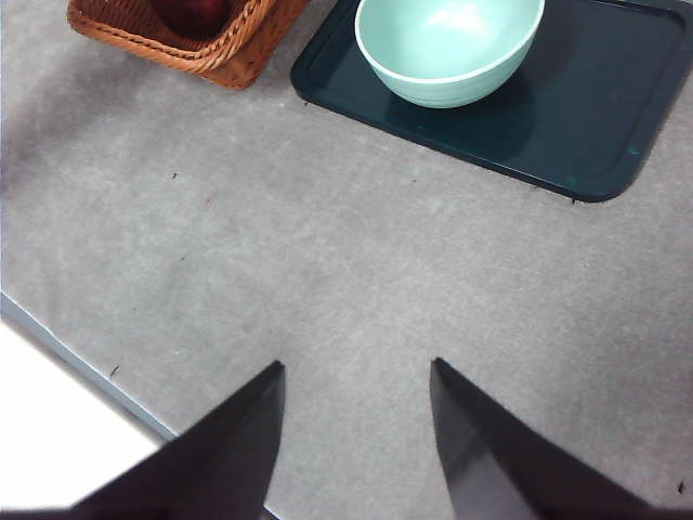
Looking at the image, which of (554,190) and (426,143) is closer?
(554,190)

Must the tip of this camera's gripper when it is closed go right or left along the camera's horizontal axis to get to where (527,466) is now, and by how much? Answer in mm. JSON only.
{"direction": "right", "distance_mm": 25}

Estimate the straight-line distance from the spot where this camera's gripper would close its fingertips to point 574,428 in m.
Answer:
0.190

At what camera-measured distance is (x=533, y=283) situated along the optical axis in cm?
29.6

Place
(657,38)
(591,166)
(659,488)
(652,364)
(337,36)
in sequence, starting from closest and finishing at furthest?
(659,488)
(652,364)
(591,166)
(657,38)
(337,36)

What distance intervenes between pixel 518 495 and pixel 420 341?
23.0cm

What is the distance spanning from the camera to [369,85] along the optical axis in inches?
15.14

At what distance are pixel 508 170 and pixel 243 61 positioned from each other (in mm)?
222

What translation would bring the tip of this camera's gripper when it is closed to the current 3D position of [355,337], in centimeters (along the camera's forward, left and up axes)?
(18.8, 0.1, -2.1)

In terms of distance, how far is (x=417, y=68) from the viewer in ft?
1.208

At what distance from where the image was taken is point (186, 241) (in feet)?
1.224

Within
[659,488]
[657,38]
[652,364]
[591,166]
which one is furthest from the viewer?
[657,38]

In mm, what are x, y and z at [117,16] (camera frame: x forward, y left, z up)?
(449, 218, 222)

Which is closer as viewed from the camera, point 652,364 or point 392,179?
point 652,364

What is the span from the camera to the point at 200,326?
1.123 feet

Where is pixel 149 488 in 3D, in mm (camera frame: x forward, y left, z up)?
(71, 30, -33)

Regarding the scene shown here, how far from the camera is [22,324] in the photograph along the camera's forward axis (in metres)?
0.387

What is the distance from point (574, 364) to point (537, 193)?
0.361 feet

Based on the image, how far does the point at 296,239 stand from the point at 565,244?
0.178 meters

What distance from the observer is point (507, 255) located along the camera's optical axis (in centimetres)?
30.6

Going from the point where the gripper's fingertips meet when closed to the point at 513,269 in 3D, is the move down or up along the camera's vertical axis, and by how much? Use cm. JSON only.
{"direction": "up", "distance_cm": 2.3}

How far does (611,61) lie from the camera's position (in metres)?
0.335

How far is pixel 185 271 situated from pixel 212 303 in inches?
1.46

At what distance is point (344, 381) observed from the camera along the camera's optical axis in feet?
0.991

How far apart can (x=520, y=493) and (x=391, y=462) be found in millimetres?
224

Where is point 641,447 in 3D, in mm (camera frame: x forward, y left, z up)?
(250, -146, -97)

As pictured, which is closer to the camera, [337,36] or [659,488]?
[659,488]
